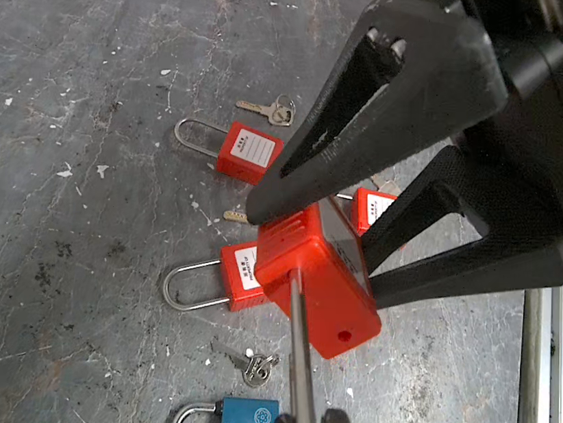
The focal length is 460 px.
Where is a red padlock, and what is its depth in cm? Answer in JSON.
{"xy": [310, 241], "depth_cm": 12.2}
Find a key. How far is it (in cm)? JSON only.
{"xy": [279, 112], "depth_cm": 42.7}
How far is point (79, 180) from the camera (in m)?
0.336
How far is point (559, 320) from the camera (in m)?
0.394
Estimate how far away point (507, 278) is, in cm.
13.8
